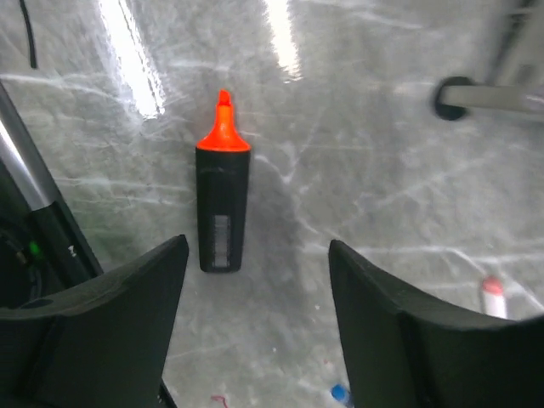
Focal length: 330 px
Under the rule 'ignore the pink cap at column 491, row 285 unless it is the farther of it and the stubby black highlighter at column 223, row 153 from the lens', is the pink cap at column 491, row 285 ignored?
no
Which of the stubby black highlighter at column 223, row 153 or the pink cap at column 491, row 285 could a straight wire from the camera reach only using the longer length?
the pink cap
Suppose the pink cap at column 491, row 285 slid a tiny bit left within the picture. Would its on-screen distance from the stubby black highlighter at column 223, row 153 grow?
no
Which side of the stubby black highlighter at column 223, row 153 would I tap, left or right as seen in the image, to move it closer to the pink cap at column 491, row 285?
left
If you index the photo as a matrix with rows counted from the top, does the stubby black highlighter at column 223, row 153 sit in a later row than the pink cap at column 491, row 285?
no
